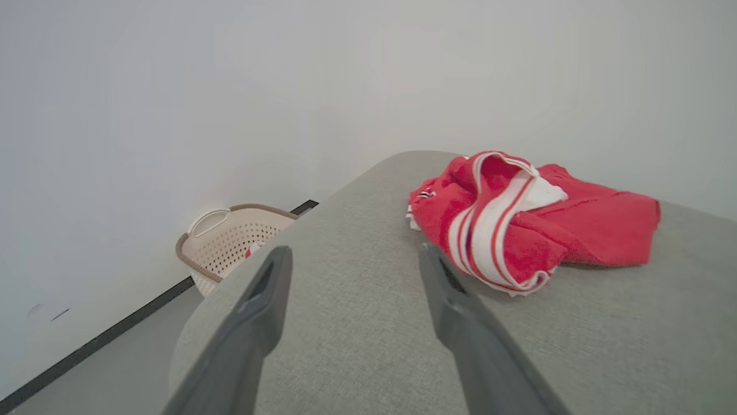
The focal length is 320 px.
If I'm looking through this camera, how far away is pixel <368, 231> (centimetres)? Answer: 36.3
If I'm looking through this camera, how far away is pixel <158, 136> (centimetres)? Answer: 58.9
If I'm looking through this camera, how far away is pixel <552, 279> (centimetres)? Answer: 29.2
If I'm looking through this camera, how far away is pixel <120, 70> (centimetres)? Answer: 50.2
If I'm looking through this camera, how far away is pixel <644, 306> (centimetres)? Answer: 26.6
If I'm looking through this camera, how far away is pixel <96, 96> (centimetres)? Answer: 48.4
